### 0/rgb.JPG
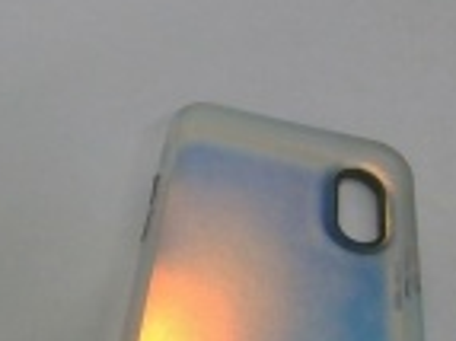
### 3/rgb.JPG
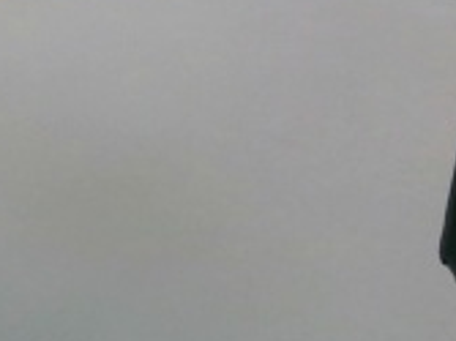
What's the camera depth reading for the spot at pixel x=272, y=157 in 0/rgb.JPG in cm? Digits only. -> 22.7
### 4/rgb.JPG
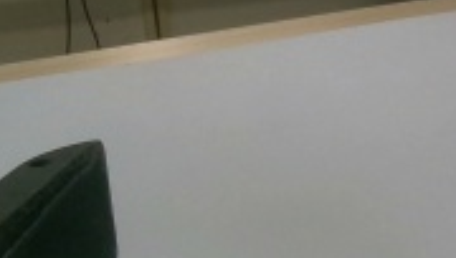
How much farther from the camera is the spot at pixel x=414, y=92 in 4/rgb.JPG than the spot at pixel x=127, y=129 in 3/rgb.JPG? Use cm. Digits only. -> 8.9
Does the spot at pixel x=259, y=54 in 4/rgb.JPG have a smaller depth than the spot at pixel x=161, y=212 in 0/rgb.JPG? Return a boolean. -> false
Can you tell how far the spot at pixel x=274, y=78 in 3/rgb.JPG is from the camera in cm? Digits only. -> 32.9
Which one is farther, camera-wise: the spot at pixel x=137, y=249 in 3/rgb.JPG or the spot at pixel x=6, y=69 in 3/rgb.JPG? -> spot at pixel x=6, y=69 in 3/rgb.JPG
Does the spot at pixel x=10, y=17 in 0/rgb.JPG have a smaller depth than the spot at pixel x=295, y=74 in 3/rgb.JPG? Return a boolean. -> true
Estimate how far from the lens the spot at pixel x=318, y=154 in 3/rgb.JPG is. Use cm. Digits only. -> 27.7
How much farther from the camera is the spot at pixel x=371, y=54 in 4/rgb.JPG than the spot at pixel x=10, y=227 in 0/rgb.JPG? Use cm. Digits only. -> 24.5
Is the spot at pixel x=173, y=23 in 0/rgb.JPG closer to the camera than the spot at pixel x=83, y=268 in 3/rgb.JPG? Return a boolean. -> false
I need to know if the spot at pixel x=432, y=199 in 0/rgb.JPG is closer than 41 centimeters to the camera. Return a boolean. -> true
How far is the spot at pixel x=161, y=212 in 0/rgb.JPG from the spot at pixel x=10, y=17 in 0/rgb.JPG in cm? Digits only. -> 9.5
